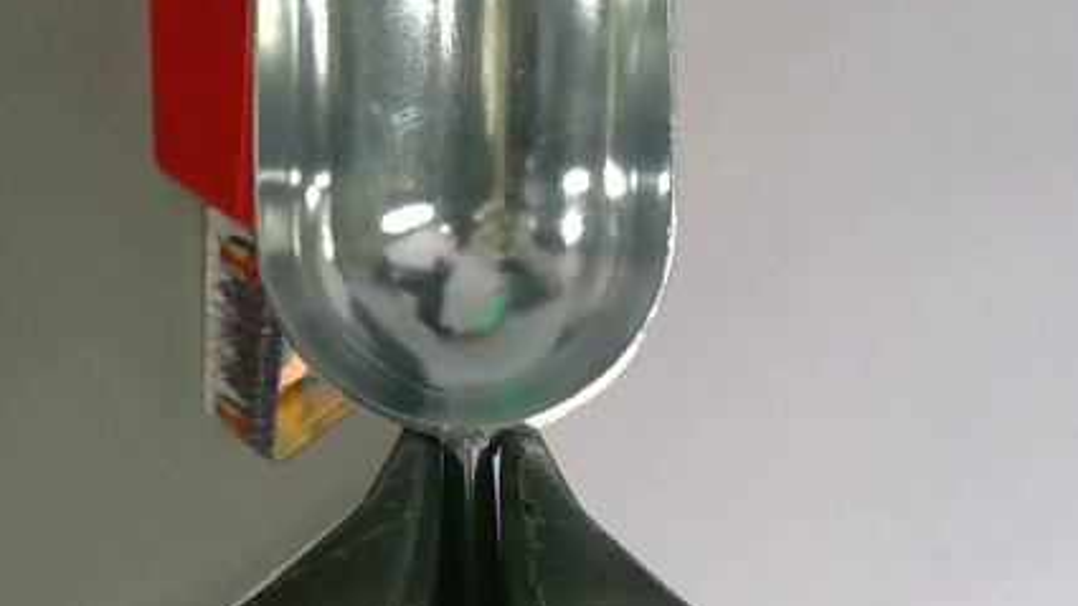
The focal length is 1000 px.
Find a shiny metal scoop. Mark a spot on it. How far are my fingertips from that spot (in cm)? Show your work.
Where the fingertips would meet: pixel (479, 440), depth ≈ 14.9 cm
Shiny metal scoop: pixel (467, 29), depth ≈ 11.8 cm
Forward = object depth - fingertip depth = 11.8 - 14.9 = -3.1 cm
Right of the fingertips ≈ -0.1 cm
Down from the fingertips ≈ -5.3 cm
Distance = √(forward² + right² + down²) = √((-3.1)² + (-0.1)² + (-5.3)²) = 6.1 cm
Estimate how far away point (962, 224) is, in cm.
54.3
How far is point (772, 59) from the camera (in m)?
0.568
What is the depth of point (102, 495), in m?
0.526
